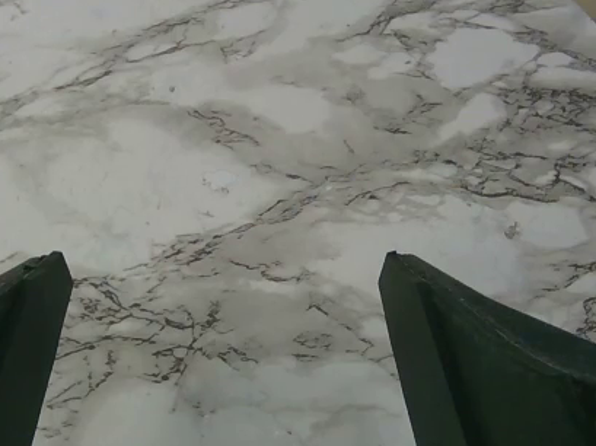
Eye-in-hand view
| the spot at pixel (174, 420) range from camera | 20.0 centimeters |
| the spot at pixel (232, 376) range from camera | 20.9 centimeters |
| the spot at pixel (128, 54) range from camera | 30.0 centimeters |
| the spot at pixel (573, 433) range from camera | 6.7 centimeters |
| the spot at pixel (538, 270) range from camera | 23.5 centimeters |
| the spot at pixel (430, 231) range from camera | 24.3 centimeters |
